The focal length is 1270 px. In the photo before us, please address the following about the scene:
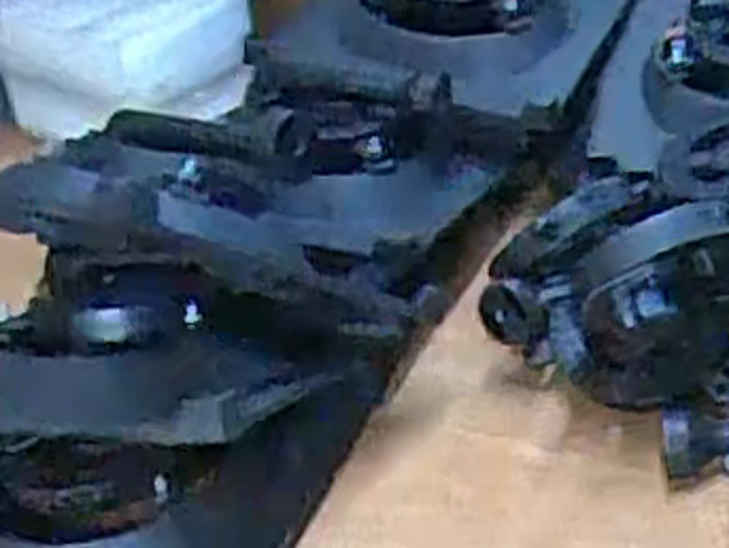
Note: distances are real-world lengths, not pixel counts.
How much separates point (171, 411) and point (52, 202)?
0.158m

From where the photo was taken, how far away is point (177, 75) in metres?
1.369

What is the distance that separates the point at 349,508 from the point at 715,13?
0.604 m

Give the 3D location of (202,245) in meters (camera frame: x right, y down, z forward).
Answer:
(-0.103, -0.018, 0.839)

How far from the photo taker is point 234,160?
2.862 ft

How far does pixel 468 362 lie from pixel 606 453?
0.158m

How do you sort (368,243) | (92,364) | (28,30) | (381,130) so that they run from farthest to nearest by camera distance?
(28,30) > (381,130) > (368,243) > (92,364)

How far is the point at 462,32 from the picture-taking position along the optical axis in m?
1.199

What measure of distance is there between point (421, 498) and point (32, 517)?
25.7 cm

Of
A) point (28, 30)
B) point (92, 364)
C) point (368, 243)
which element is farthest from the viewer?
point (28, 30)

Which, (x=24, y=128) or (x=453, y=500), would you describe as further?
(x=24, y=128)

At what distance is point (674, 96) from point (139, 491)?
1.949ft

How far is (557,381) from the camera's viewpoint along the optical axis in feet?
3.137

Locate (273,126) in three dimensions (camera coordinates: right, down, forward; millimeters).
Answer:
(-58, -96, 852)

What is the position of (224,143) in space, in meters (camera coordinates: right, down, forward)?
(-0.091, -0.085, 0.865)

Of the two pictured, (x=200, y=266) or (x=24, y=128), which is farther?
(x=24, y=128)

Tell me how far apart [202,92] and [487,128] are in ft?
1.257

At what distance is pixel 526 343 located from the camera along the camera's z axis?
960 millimetres

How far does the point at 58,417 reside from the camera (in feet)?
2.545

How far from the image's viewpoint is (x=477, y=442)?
0.908m

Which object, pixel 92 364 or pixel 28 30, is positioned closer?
pixel 92 364

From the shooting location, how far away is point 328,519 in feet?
2.854

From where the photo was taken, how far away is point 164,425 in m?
0.771
